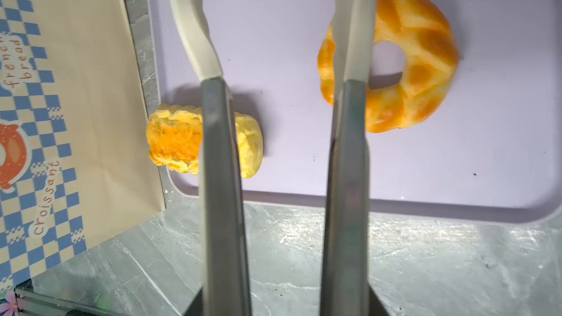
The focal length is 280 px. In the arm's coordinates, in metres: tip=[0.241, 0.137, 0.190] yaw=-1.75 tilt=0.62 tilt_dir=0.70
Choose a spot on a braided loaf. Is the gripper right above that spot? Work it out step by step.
Braided loaf: pixel (173, 142)
Where the gripper would land: (377, 165)
Gap right in the image ≈ -0.198 m
Gap up in the image ≈ 0.012 m
Image right, in the arm's axes = (cos(yaw), sin(yaw)) = (cos(-1.75), sin(-1.75)) = (-0.178, -0.984)
Image up, in the arm's axes = (-sin(yaw), cos(yaw)) = (0.984, -0.178)
Move = gap right * image right + gap up * image up = -0.198 * (-0.178, -0.984) + 0.012 * (0.984, -0.178) = (0.047, 0.193) m
New position = tip + move = (0.241, 0.137) + (0.047, 0.193) = (0.288, 0.330) m
Length of the move = sqrt(0.047^2 + 0.193^2) = 0.199 m
Lined up (within 0.02 m)? 0.199 >= 0.02, so no
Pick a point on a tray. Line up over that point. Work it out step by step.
Tray: pixel (493, 138)
Where the gripper would land: (377, 165)
Gap right in the image ≈ 0.082 m
Gap up in the image ≈ 0.028 m
Image right, in the arm's axes = (cos(yaw), sin(yaw)) = (cos(-1.75), sin(-1.75)) = (-0.178, -0.984)
Image up, in the arm's axes = (-sin(yaw), cos(yaw)) = (0.984, -0.178)
Move = gap right * image right + gap up * image up = 0.082 * (-0.178, -0.984) + 0.028 * (0.984, -0.178) = (0.013, -0.086) m
New position = tip + move = (0.241, 0.137) + (0.013, -0.086) = (0.254, 0.051) m
Length of the move = sqrt(0.013^2 + (-0.086)^2) = 0.087 m
Lined up to begin with (within 0.02 m)? 0.087 >= 0.02, so no
